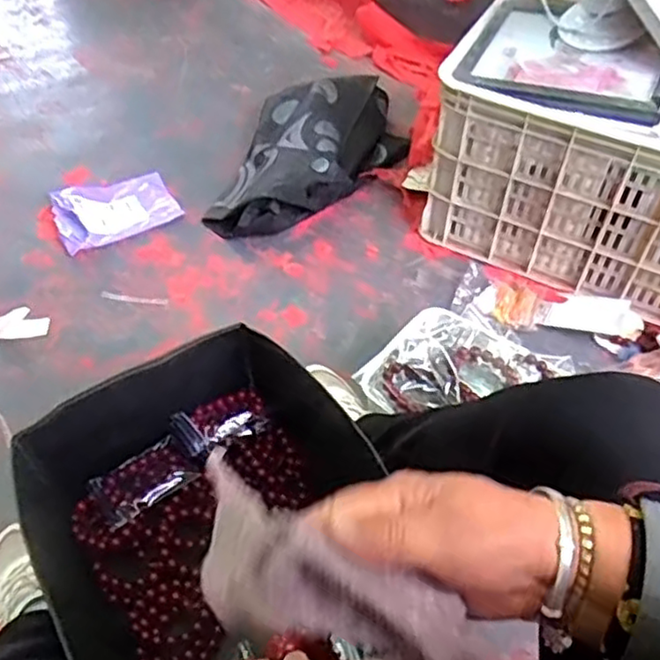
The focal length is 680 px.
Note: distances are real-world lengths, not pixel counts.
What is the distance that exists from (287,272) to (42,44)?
1.02 m

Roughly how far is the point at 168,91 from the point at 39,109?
0.926 ft

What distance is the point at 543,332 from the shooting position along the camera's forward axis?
105.2 centimetres

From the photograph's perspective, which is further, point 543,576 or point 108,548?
point 108,548

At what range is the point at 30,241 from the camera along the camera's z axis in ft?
3.81

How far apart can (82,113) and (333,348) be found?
0.85 metres

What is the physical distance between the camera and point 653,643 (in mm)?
299

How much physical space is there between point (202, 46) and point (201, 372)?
3.648 ft

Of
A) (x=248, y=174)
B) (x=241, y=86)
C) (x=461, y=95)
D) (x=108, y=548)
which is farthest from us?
(x=241, y=86)

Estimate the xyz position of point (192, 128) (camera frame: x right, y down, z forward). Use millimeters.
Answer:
(-292, -429, 1437)

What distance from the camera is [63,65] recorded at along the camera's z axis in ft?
5.22

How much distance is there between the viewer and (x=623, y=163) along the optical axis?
915 millimetres

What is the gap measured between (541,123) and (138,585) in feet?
2.56

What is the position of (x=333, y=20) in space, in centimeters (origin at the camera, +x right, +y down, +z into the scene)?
(0.8, -79.0, 172.8)

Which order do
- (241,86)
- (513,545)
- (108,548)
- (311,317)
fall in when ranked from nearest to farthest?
1. (513,545)
2. (108,548)
3. (311,317)
4. (241,86)

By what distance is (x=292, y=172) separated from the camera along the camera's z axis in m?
1.14

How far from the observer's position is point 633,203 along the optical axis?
3.155 ft

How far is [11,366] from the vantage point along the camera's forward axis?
3.261 feet

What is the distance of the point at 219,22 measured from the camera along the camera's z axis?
175.8 cm

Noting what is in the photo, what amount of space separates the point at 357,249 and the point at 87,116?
0.71 metres

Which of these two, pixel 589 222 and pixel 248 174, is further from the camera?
pixel 248 174

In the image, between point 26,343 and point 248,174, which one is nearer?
point 26,343

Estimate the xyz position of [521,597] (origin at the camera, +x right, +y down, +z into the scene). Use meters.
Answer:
(0.087, 0.123, 0.309)
